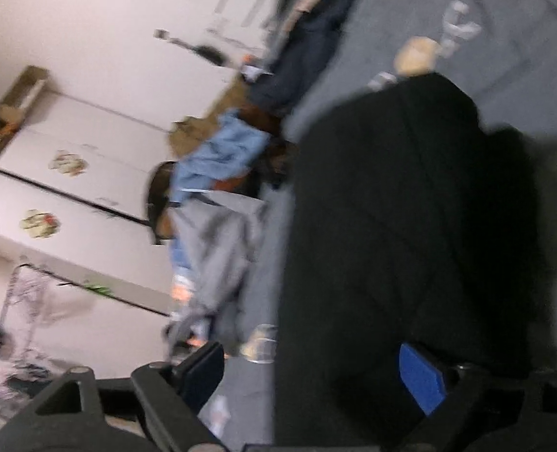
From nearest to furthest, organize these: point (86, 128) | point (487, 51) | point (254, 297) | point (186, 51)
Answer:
1. point (487, 51)
2. point (254, 297)
3. point (186, 51)
4. point (86, 128)

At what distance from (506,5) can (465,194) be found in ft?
0.787

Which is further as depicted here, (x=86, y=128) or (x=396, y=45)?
(x=86, y=128)

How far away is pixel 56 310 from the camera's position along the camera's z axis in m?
2.082

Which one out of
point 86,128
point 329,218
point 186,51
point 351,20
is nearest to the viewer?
point 329,218

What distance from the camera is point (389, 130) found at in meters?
0.168

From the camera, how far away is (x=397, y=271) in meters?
0.149

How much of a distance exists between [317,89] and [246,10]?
4.199 feet

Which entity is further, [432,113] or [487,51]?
[487,51]

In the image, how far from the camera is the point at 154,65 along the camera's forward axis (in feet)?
6.528

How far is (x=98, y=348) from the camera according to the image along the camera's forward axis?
2.136m

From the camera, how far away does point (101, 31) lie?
1747 mm

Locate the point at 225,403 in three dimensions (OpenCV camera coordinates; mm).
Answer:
(-82, 253, 473)

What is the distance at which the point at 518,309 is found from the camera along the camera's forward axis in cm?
15.5

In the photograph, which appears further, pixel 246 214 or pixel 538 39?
pixel 246 214

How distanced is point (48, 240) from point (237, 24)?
1.593 m

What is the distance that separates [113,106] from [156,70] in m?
0.517

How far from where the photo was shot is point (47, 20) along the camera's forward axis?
1.612 meters

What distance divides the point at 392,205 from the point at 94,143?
2.475 m

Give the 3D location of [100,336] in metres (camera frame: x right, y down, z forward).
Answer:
(-1.235, 0.717, 2.172)

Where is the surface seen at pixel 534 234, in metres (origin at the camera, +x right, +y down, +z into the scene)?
(0.140, 0.001, 0.163)

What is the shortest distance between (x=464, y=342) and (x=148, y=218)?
1197 mm

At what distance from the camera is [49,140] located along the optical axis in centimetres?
202.9
